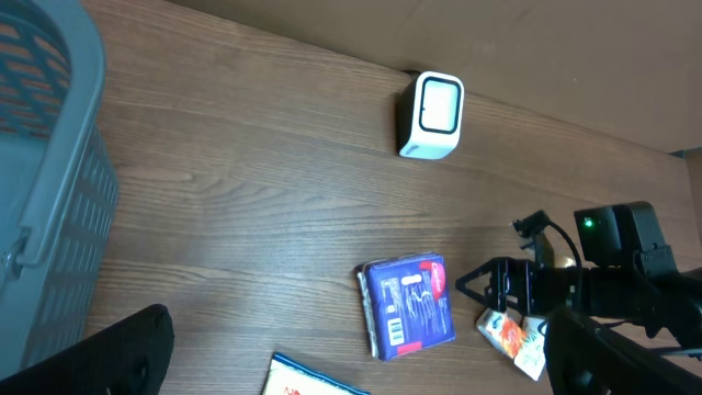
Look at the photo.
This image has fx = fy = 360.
Operator: Right or left: which way to slide the gripper toward the basket at pixel 57,170?
Robot: left
Operator: how much further forward from the fingertips to the basket at pixel 57,170
(in cm)
Robot: 11.6
